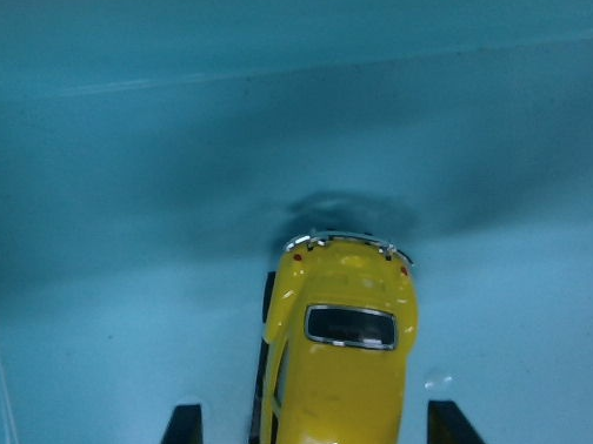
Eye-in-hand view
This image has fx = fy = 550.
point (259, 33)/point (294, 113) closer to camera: Point (259, 33)
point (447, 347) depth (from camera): 7.7 inches
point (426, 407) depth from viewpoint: 7.8 inches
